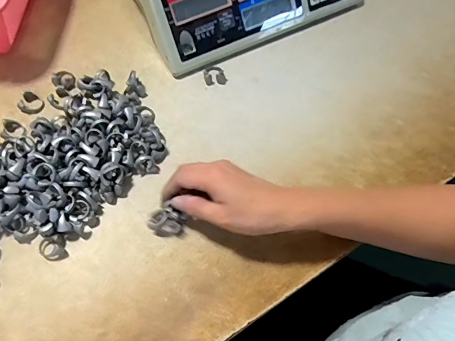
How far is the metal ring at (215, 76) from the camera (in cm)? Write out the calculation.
Edges: (203, 78), (227, 78)
Actual size ≈ 2.9 cm
Size in pixels = 227 - 203 = 24 px
Focal length ≈ 380 px
Depth = focal length * actual size / size in pixels = 380 * 2.9 / 24 = 45.9 cm
